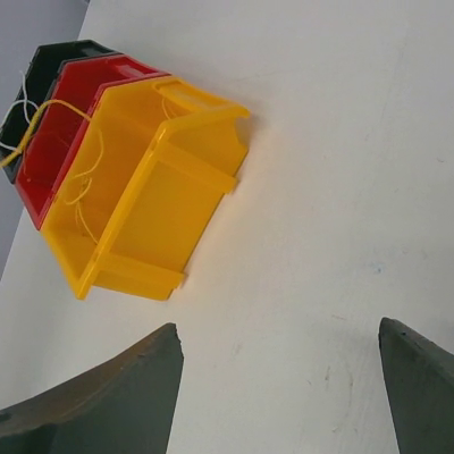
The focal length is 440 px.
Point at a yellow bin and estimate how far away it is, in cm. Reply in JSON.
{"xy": [161, 153], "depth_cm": 29.7}
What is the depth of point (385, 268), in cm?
25.3
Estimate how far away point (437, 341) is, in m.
0.225
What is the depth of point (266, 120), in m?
0.350
